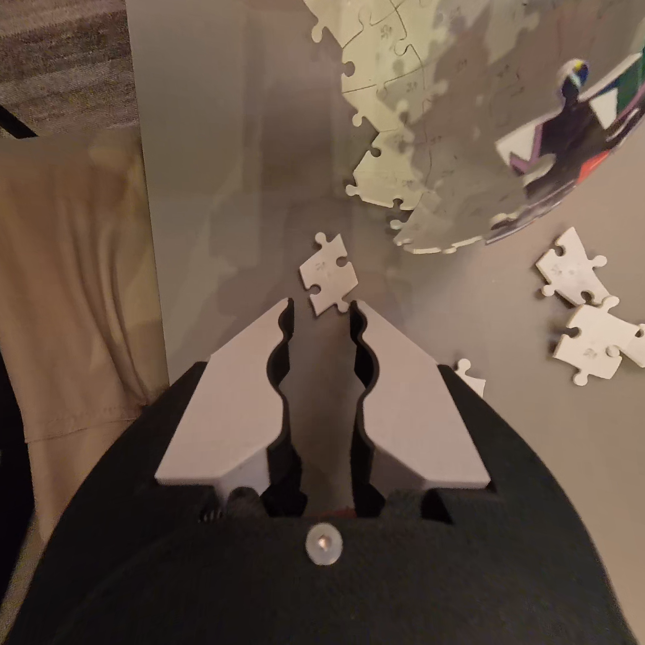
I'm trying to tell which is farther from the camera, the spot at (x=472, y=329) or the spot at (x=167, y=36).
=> spot at (x=167, y=36)
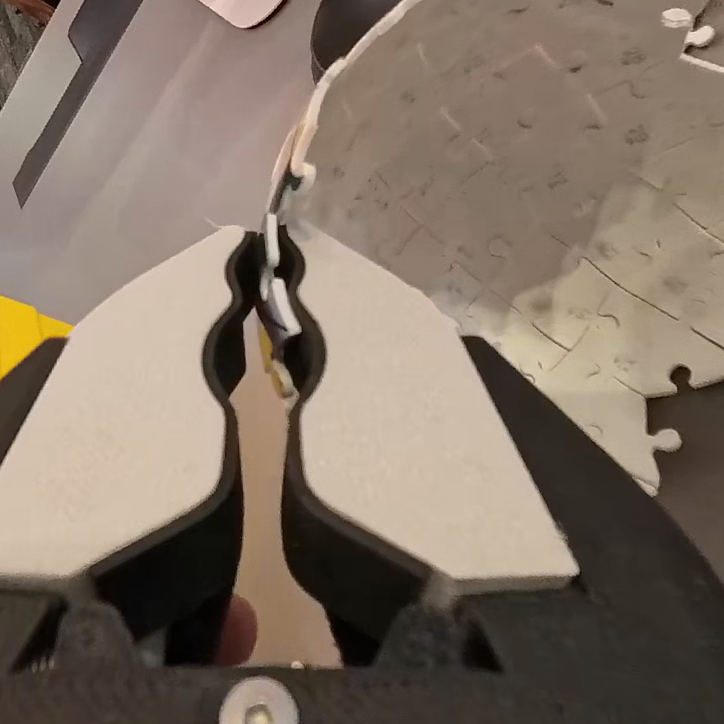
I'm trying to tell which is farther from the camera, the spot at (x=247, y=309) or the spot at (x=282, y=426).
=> spot at (x=282, y=426)
